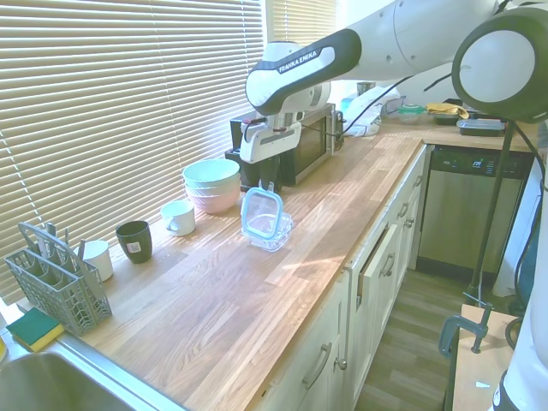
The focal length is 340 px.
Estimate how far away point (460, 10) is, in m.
0.39
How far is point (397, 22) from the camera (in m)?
0.45
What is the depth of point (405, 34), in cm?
44.1
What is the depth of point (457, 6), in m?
0.39
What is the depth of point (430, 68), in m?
0.47
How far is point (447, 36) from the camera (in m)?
0.41
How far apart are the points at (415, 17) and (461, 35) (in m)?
0.06
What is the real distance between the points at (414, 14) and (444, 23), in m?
0.04
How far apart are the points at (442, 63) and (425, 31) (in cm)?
6.1
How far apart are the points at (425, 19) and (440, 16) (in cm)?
1.7
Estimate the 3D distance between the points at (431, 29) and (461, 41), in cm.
3.8
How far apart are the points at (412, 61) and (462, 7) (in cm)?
8.4
